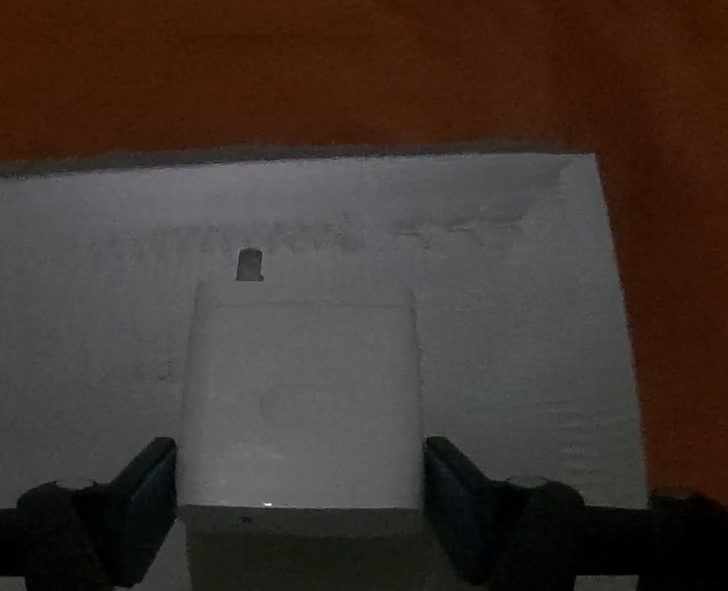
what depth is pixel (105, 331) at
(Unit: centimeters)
17.7 cm

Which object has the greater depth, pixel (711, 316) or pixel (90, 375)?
pixel (711, 316)

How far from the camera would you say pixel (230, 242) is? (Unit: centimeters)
18.7 cm

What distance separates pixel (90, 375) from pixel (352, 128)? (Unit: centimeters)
11.3 cm

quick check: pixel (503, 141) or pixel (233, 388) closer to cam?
pixel (233, 388)

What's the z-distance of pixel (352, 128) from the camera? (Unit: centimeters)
21.6 cm

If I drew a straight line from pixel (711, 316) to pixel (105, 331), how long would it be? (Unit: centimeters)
19.1 cm

